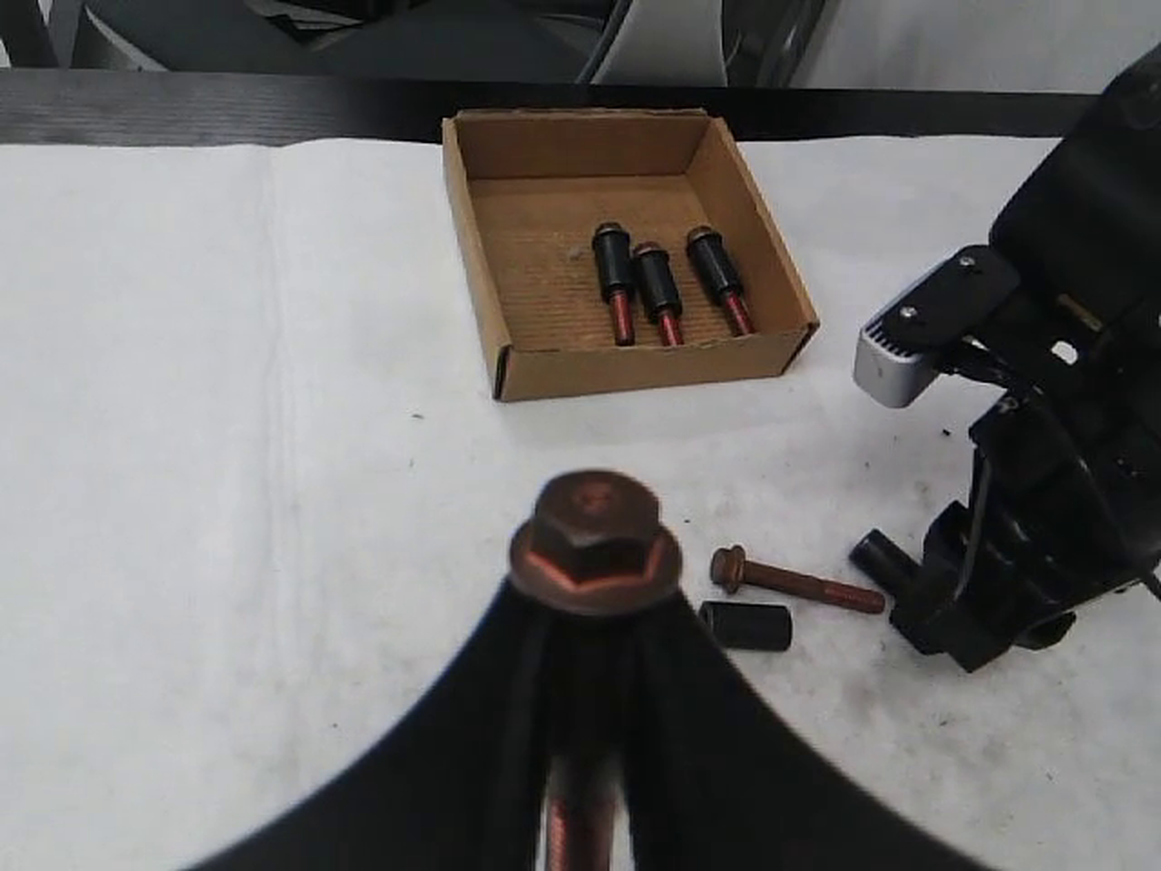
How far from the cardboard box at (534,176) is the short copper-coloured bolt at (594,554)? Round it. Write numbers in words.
Forty-three centimetres
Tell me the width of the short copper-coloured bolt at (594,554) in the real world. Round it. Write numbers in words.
Two centimetres
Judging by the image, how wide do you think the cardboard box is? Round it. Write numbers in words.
Sixteen centimetres
